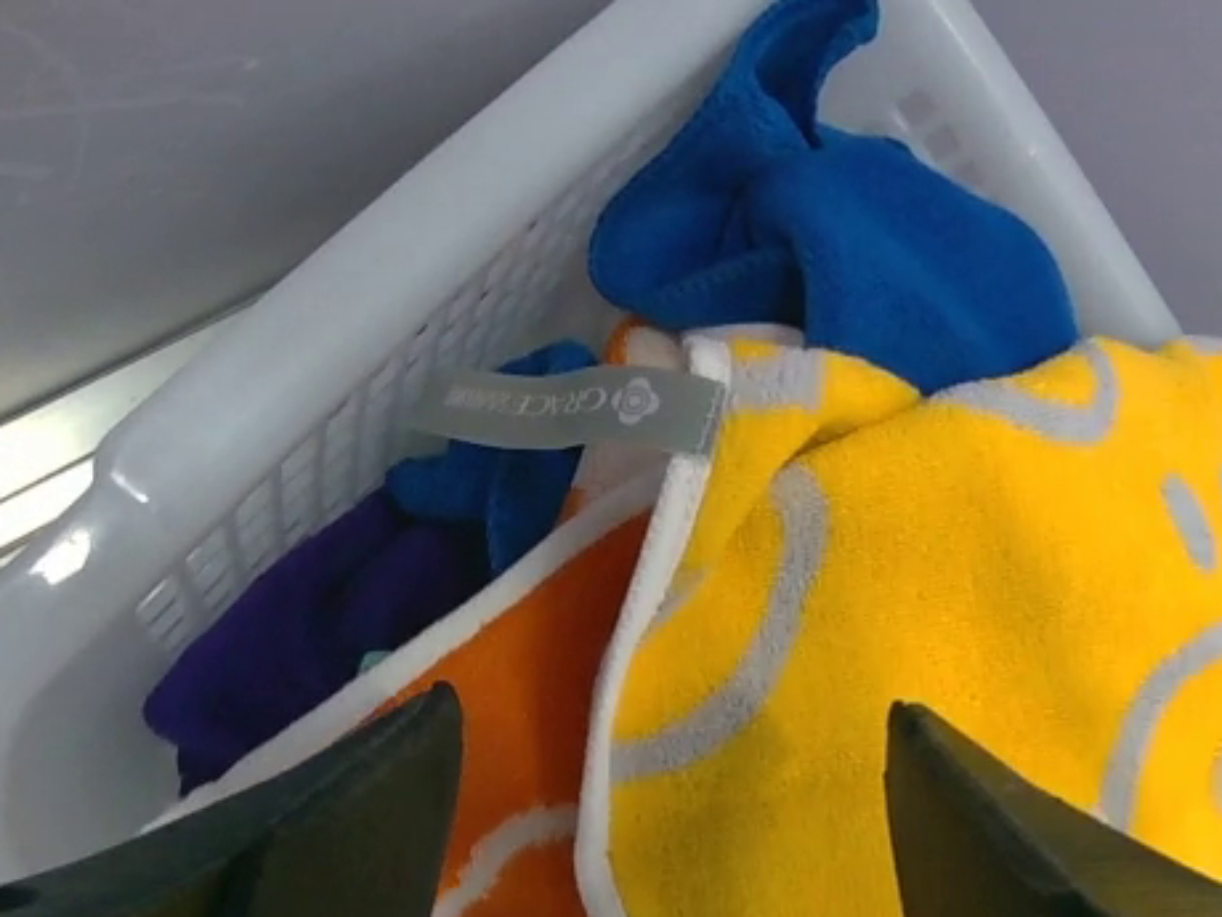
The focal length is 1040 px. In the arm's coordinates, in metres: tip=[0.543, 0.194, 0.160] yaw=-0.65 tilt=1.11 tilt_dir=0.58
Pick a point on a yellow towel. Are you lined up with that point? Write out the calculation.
Yellow towel: at (1042, 551)
Where the gripper would land if it went straight down: (596, 720)
Offset right in the image ≈ 0.076 m
Offset up in the image ≈ 0.032 m
Image right, in the arm's axes = (cos(yaw), sin(yaw)) = (cos(-0.65), sin(-0.65)) = (0.796, -0.605)
Image up, in the arm's axes = (-sin(yaw), cos(yaw)) = (0.605, 0.796)
Move = offset right × image right + offset up × image up = 0.076 × (0.796, -0.605) + 0.032 × (0.605, 0.796) = (0.080, -0.021) m
Goal = tip + move = (0.543, 0.194) + (0.080, -0.021) = (0.623, 0.173) m
Distance to move = √(0.080² + (-0.021)²) = 0.083 m
Lined up (within 0.02 m)? 0.083 ≥ 0.02, so no
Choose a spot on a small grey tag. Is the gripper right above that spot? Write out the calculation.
Small grey tag: at (665, 410)
Where the gripper would land if it went straight down: (596, 720)
Offset right in the image ≈ 0.000 m
Offset up in the image ≈ 0.046 m
Image right, in the arm's axes = (cos(yaw), sin(yaw)) = (cos(-0.65), sin(-0.65)) = (0.796, -0.605)
Image up, in the arm's axes = (-sin(yaw), cos(yaw)) = (0.605, 0.796)
Move = offset right × image right + offset up × image up = 0.000 × (0.796, -0.605) + 0.046 × (0.605, 0.796) = (0.028, 0.037) m
Goal = tip + move = (0.543, 0.194) + (0.028, 0.037) = (0.571, 0.231) m
Distance to move = √(0.028² + 0.037²) = 0.046 m
Lined up (within 0.02 m)? 0.046 ≥ 0.02, so no
